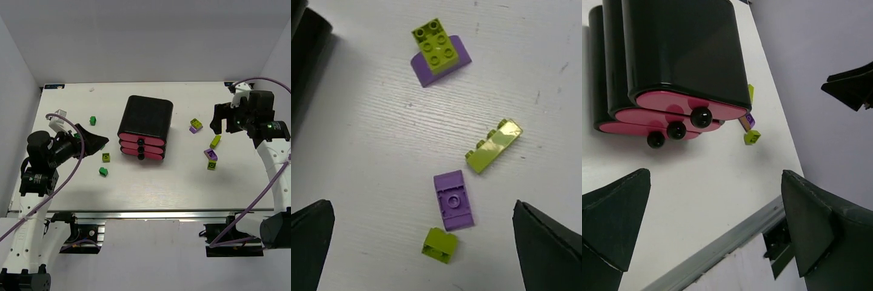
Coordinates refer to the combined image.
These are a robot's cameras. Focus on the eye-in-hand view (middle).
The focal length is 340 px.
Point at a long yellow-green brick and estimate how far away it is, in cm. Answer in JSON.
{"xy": [493, 145], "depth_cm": 34.8}
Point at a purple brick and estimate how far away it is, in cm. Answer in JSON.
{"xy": [454, 199], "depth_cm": 36.3}
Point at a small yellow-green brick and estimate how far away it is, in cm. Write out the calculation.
Location: (439, 244)
Edges: (426, 239), (454, 251)
Span in the image = sqrt((454 - 426)^2 + (251 - 239)^2) = 30 px
Real span: about 3.2 cm
Distance = focal length * real span / span in the image = 340 * 3.2 / 30 = 36.3 cm
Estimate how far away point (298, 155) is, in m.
0.40
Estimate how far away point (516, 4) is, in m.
0.38
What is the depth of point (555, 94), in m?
0.37
